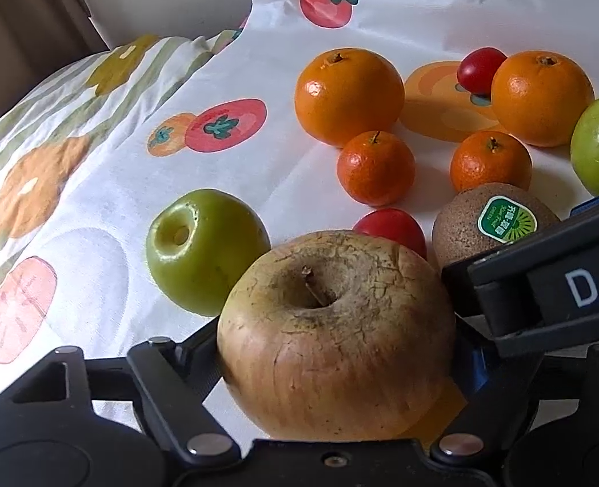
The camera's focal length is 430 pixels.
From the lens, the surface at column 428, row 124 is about 9.2 inches away.
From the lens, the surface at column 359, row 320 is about 4.0 inches away.
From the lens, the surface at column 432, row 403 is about 4.1 inches away.
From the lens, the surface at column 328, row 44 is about 12.8 inches away.
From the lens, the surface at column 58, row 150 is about 29.3 inches away.
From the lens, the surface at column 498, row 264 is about 3.1 inches away.
